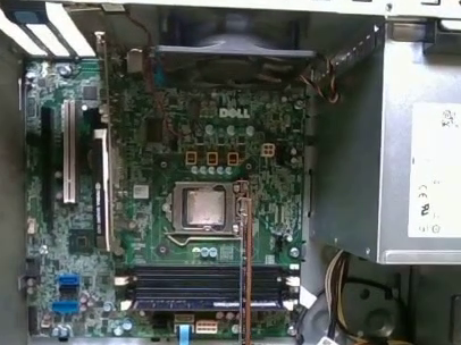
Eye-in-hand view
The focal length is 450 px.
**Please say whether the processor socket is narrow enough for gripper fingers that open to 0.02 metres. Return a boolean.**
false

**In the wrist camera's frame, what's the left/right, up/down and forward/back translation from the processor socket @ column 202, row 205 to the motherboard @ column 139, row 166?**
left: 0.056 metres / up: 0.035 metres / back: 0.000 metres

